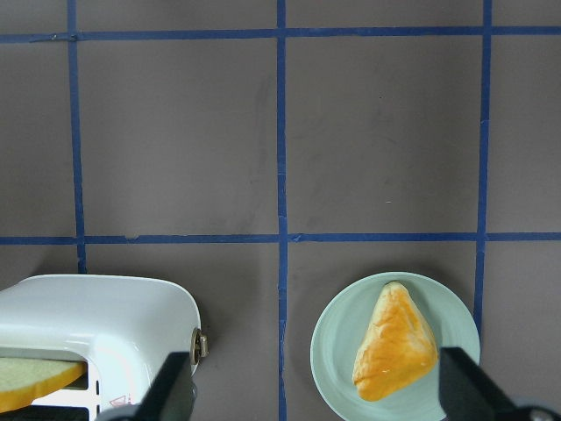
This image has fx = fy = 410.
Camera distance of the point at x=234, y=12? Approximately 46.5 cm
The point at x=6, y=50 is how far from the camera? Approximately 47.1 cm
Measure the straight-line distance from the point at x=37, y=66 to the point at x=522, y=267. Approximately 62.7 cm
Estimate depth: the point at x=174, y=191. Approximately 48.7 cm
Distance of the point at x=522, y=267 from the lens? Approximately 49.1 cm
is the point at x=37, y=66 nearer to camera compared to the point at x=163, y=323
Return a boolean. False
How far does the camera sit from the point at x=408, y=106? Approximately 47.4 cm
